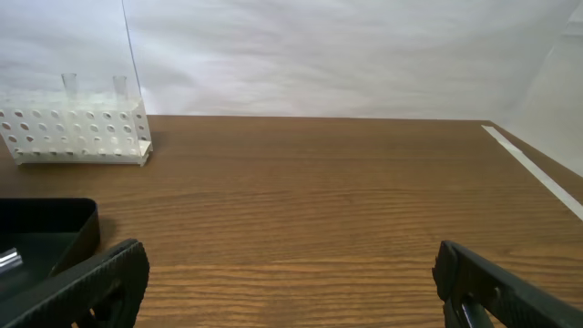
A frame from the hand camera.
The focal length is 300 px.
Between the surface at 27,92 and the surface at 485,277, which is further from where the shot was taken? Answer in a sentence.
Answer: The surface at 27,92 is further.
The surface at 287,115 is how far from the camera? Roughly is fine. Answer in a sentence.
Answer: The surface at 287,115 sits about 64 cm away.
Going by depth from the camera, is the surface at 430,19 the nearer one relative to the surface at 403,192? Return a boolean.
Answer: false
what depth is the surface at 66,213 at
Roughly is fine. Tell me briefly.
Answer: 31 cm or so.
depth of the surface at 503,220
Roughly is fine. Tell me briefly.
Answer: Maybe 39 cm.
